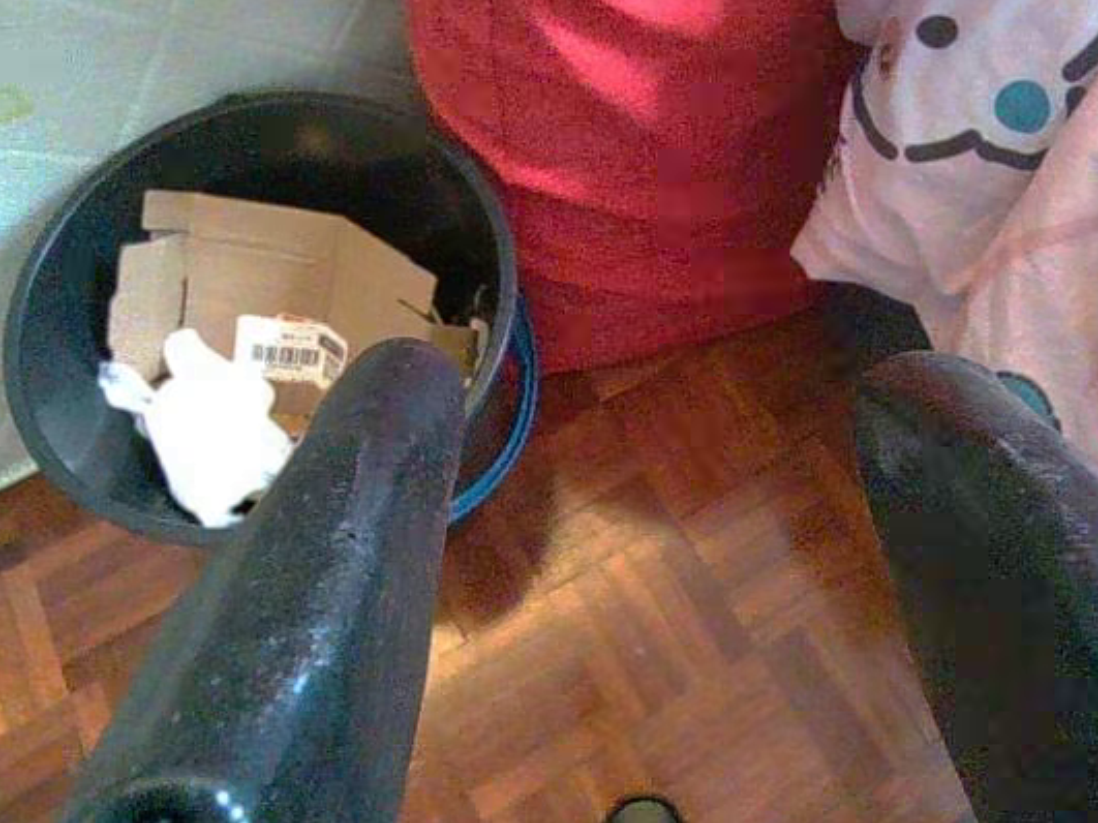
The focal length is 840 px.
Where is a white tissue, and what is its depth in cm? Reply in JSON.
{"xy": [222, 449], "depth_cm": 54.5}
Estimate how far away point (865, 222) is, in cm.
52.4
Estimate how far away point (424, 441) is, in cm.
8.3
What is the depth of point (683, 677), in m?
0.672
